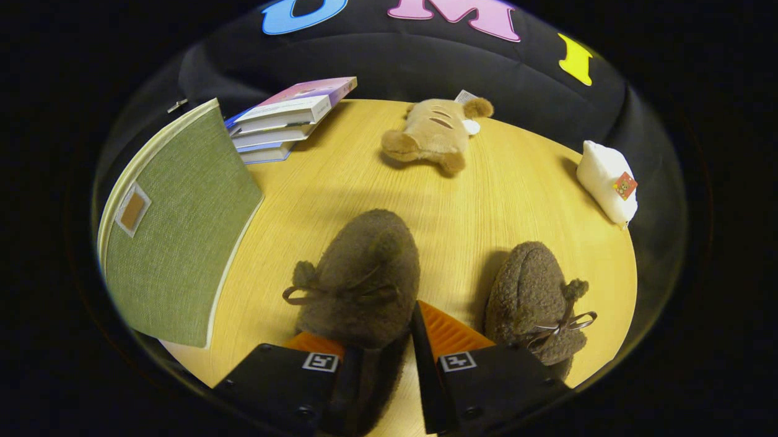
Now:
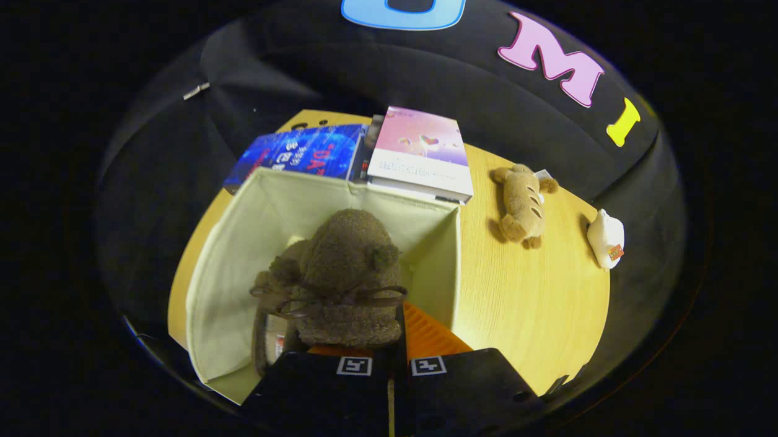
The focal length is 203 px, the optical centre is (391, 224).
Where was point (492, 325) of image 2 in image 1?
hidden
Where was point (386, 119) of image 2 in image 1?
[286, 90]
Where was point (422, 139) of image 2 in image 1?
[299, 92]
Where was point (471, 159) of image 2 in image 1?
[389, 108]
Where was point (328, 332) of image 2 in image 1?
on the gripper
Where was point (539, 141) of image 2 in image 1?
[478, 82]
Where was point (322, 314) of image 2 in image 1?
on the gripper
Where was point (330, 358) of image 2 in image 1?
on the gripper
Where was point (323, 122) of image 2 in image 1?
hidden
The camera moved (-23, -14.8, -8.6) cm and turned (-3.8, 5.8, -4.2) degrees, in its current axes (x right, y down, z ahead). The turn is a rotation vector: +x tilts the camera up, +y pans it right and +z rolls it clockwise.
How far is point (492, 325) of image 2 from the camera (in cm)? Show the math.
Match in image 1: hidden, so can't triangulate
Estimated depth ≈ 27.0 cm
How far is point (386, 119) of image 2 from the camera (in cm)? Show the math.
Match in image 1: (286, 90)
Lens distortion: too large to triangulate
Estimated depth ≈ 34.5 cm
